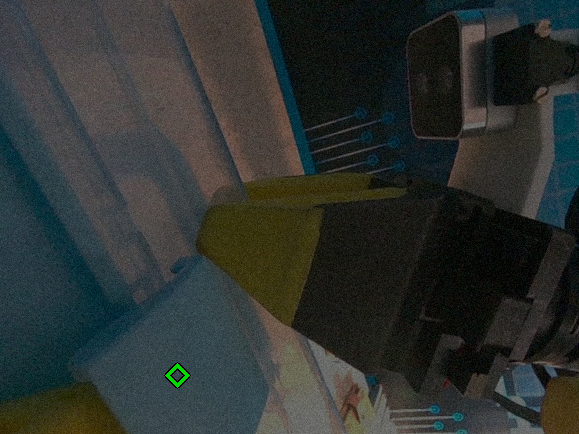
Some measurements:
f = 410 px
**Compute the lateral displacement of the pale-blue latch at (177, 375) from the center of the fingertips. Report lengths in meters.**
Left by 0.041 m

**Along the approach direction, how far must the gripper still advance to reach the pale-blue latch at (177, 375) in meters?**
0.009 m

